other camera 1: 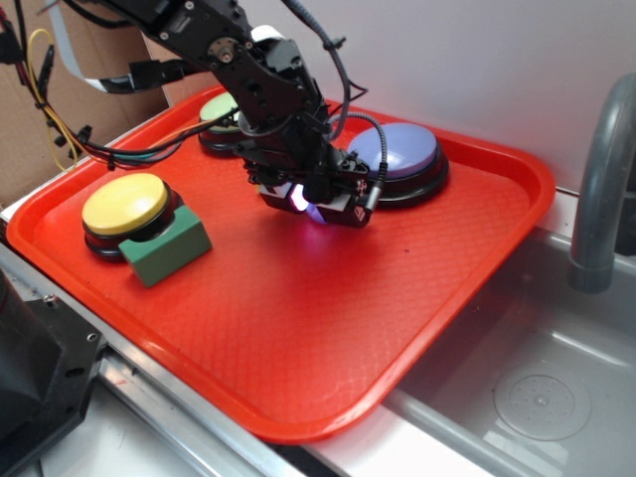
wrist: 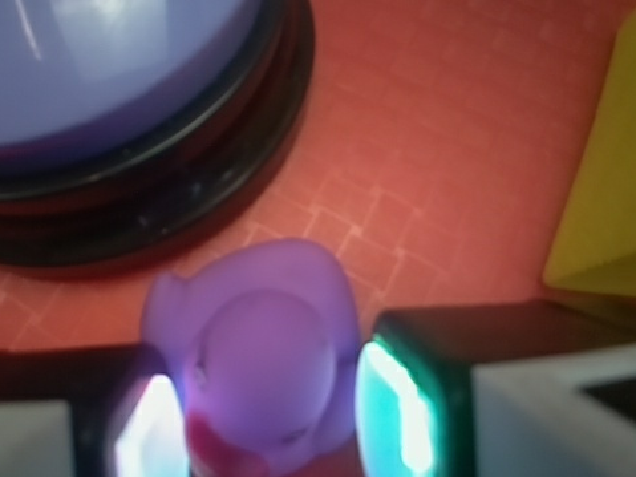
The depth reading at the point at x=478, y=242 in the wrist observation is 8.1 cm.
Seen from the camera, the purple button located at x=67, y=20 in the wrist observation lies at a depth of 4.7 cm.
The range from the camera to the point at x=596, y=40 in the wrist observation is 9.7 cm.
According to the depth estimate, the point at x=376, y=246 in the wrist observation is 7.8 cm from the camera.
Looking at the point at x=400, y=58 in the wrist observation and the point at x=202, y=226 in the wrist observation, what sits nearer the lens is the point at x=202, y=226 in the wrist observation.
